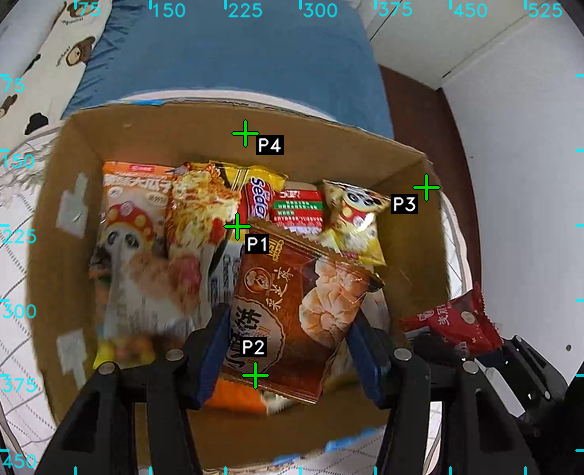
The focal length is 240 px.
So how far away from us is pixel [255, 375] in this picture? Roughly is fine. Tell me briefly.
Estimated at 4 in.
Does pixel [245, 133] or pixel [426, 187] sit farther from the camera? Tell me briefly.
Pixel [426, 187].
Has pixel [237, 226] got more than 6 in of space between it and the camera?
Yep
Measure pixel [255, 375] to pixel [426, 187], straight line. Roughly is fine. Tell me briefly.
I get 9 in.
